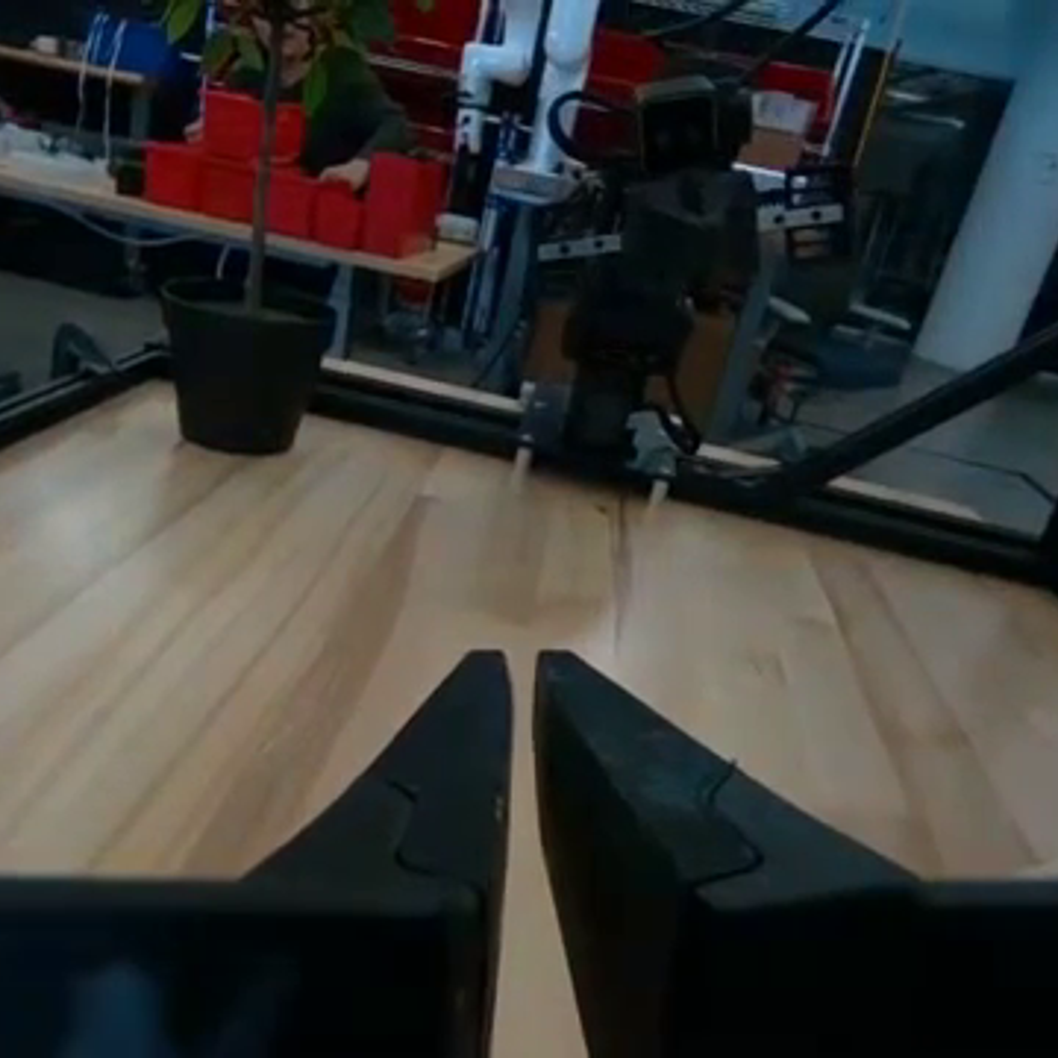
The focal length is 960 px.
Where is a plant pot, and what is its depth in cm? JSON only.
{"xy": [248, 357], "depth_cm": 62.4}
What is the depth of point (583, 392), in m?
0.731
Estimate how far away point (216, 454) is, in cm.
65.2
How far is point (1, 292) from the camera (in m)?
4.258
